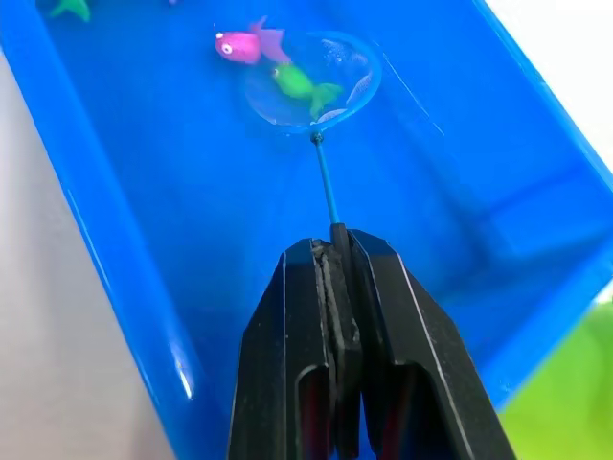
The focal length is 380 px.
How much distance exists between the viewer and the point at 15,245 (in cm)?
13.5

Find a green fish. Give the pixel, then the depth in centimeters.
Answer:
[303,83], 18.0 centimeters

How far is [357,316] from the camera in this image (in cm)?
7.0

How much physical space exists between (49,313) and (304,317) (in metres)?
0.115

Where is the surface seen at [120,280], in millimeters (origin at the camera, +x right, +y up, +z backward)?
(-41, -12, -82)

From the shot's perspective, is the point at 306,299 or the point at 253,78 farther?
the point at 253,78

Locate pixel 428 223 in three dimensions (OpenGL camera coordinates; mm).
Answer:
(61, 2, -188)

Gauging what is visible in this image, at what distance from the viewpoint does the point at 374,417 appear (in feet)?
0.207

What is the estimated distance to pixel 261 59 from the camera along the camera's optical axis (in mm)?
183

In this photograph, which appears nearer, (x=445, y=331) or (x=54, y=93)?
(x=445, y=331)

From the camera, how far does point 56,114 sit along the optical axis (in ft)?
0.307

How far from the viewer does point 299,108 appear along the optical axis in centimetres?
17.7

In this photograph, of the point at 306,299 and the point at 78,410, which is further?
the point at 78,410

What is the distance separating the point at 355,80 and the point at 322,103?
0.068ft

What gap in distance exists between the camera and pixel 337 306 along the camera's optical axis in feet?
0.223

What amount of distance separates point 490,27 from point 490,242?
0.101 m

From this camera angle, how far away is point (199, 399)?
0.078 metres

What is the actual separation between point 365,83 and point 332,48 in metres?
0.026
